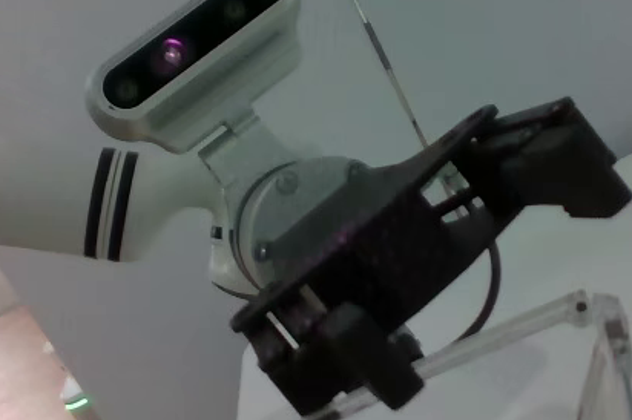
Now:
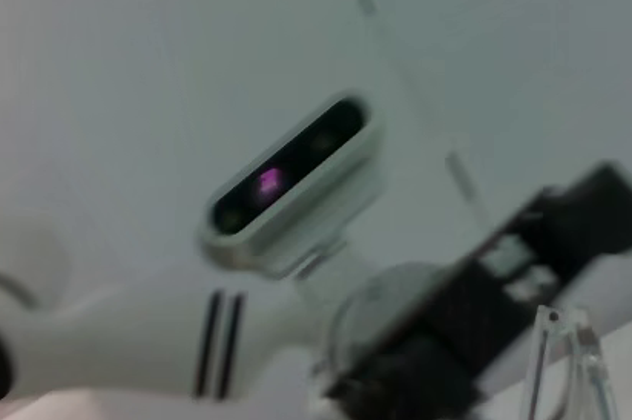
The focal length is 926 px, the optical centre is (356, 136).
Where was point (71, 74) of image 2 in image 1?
out of view
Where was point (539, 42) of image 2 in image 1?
out of view
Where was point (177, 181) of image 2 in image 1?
[78, 36]
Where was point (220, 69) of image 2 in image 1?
out of view
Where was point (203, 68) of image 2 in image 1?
out of view
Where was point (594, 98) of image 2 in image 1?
out of view
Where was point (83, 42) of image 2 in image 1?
out of view
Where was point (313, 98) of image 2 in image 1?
out of view
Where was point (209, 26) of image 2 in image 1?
out of view
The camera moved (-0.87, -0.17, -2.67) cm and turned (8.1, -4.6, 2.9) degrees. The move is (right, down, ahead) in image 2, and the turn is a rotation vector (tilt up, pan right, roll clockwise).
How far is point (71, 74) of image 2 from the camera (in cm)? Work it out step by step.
In image 1: out of view, so can't triangulate
Estimated depth ≈ 75.0 cm
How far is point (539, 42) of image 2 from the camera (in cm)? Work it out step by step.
In image 1: out of view, so can't triangulate
Estimated depth ≈ 76.4 cm
